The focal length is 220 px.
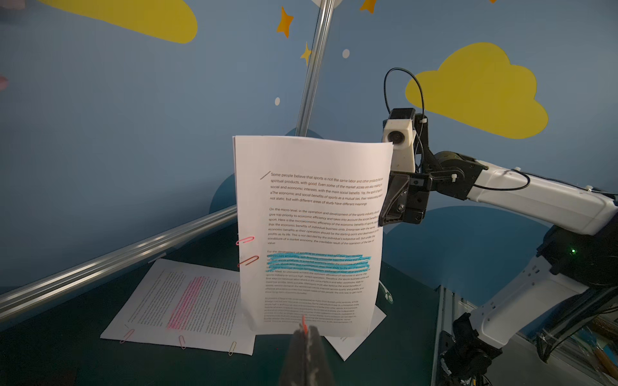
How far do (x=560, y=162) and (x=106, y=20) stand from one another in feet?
3.264

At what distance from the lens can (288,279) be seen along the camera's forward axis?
0.270 m

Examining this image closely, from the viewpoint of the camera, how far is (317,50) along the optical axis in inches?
29.43

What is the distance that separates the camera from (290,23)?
2.058 ft

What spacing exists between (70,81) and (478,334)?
2.839 feet

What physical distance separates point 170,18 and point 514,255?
1024mm

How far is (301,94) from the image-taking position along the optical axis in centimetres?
80.2

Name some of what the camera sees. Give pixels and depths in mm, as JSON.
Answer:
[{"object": "pink clip", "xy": [245, 239], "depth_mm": 246}, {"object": "darker clip", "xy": [250, 260], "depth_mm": 258}]

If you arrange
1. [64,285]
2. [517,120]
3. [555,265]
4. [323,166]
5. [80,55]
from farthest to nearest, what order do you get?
1. [517,120]
2. [64,285]
3. [555,265]
4. [80,55]
5. [323,166]

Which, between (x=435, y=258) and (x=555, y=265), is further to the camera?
(x=435, y=258)

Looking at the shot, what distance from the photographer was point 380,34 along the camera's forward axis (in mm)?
663

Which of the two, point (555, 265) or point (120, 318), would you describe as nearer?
point (555, 265)

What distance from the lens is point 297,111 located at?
83.5 centimetres

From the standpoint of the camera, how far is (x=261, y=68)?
613 mm

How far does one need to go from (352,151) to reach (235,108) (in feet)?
1.658

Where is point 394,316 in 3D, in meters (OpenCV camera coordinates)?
(0.266, 0.292, 0.639)

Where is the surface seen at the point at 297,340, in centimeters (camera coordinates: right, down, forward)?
(-0.3, 4.7, 8.4)

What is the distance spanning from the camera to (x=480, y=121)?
0.606 meters
